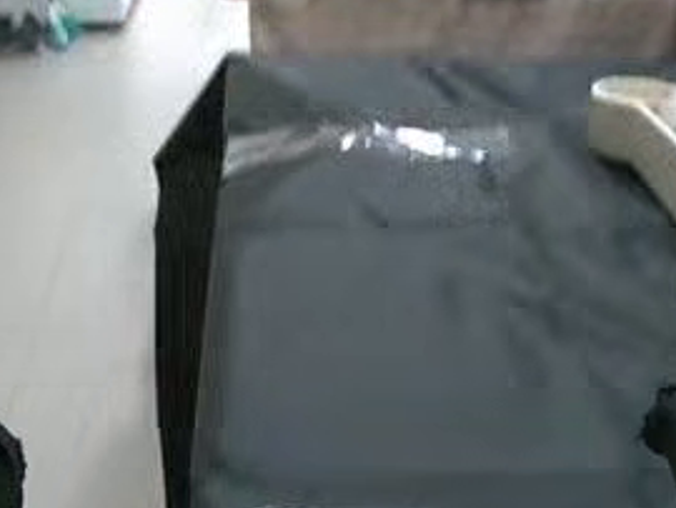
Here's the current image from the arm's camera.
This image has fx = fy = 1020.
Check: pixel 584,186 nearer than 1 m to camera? Yes
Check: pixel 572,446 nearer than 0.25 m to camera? No
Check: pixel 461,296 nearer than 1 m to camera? Yes
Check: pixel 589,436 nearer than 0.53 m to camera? Yes
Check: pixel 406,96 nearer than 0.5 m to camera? No
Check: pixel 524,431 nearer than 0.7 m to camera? Yes
